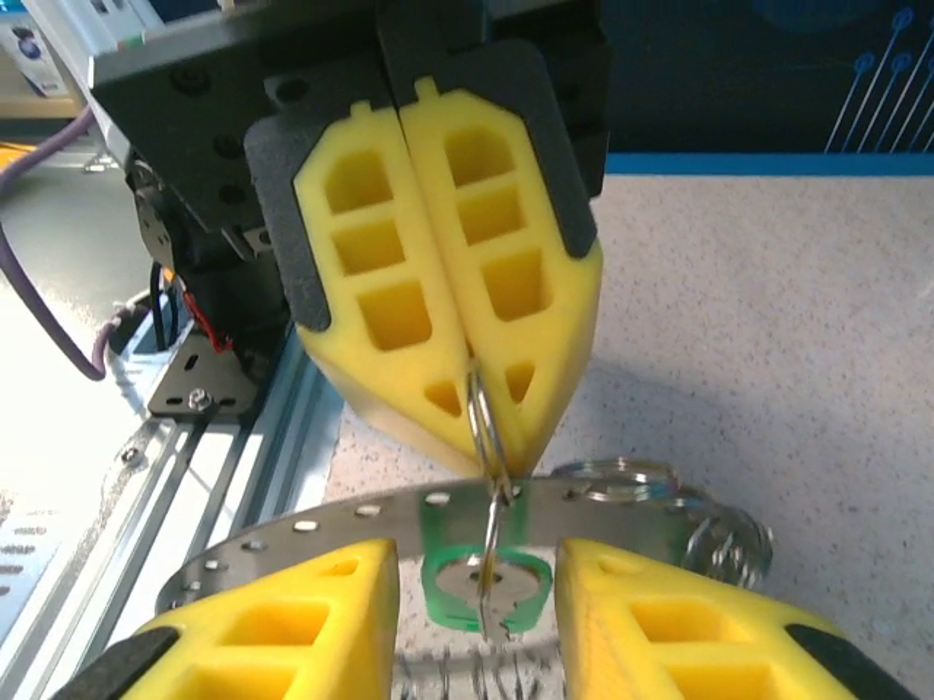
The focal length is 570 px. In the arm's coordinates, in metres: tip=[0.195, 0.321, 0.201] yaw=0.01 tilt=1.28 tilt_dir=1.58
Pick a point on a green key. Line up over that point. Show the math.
Green key: at (441, 585)
Where the gripper would land: (477, 569)
Error right in the picture ≈ -0.007 m
Error up in the picture ≈ 0.001 m
Picture right, in the arm's axes = (cos(yaw), sin(yaw)) = (cos(0.01), sin(0.01)) = (1.000, 0.010)
Picture up, in the arm's axes = (-sin(yaw), cos(yaw)) = (-0.010, 1.000)
Move = error right × picture right + error up × picture up = -0.007 × (1.000, 0.010) + 0.001 × (-0.010, 1.000) = (-0.007, 0.001) m
Target = tip + move = (0.195, 0.321) + (-0.007, 0.001) = (0.188, 0.322) m
Length of the move = √((-0.007)² + 0.001²) = 0.007 m
Lined up to begin with (within 0.02 m)? 0.007 < 0.02, so yes
